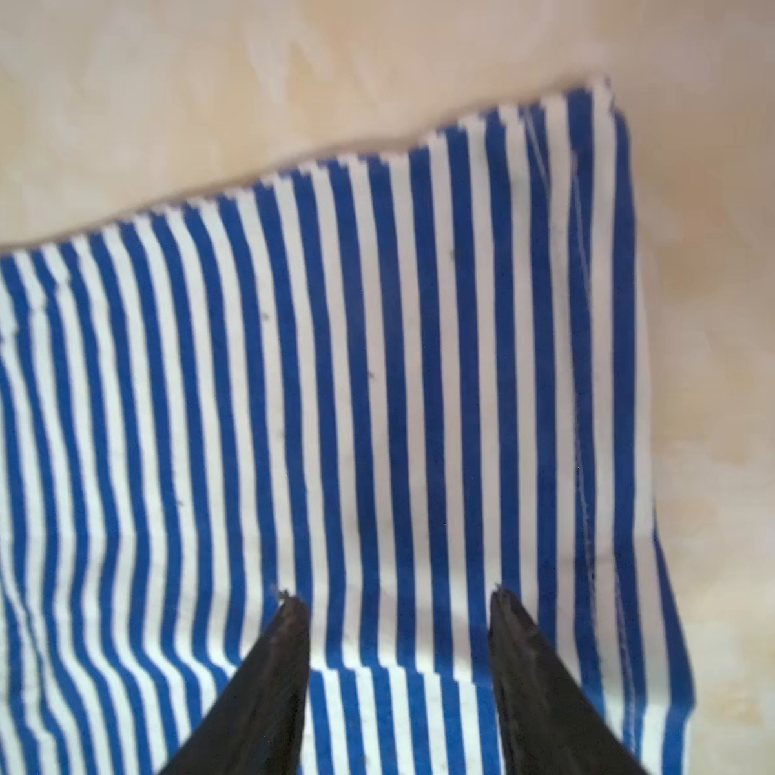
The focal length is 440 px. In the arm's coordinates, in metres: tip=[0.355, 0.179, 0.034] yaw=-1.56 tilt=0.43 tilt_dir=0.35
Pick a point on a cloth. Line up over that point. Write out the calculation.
Cloth: at (309, 385)
Spot straight below the gripper: (407, 570)
Offset right in the picture ≈ -0.026 m
Offset up in the picture ≈ 0.045 m
Picture right, in the arm's axes = (cos(yaw), sin(yaw)) = (cos(-1.56), sin(-1.56)) = (0.011, -1.000)
Picture up, in the arm's axes = (-sin(yaw), cos(yaw)) = (1.000, 0.011)
Move = offset right × picture right + offset up × picture up = -0.026 × (0.011, -1.000) + 0.045 × (1.000, 0.011) = (0.045, 0.026) m
Target = tip + move = (0.355, 0.179) + (0.045, 0.026) = (0.400, 0.205) m
Length of the move = √(0.045² + 0.026²) = 0.052 m
Lined up already (within 0.02 m)? 0.052 ≥ 0.02, so no
